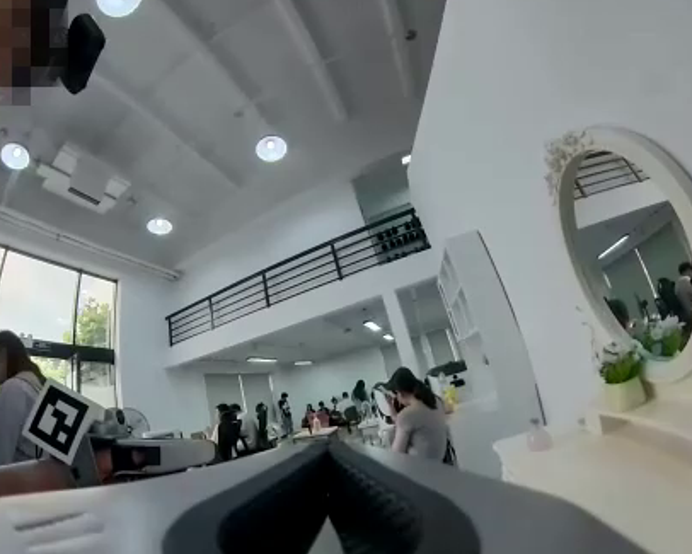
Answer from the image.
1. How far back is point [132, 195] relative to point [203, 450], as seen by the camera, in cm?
442
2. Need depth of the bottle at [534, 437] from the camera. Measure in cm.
65
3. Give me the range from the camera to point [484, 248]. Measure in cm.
170
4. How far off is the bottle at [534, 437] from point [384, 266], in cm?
374
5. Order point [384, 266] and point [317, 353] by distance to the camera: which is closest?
point [384, 266]
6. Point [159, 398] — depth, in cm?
461
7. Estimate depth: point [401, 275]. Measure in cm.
418
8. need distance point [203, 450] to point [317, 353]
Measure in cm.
645
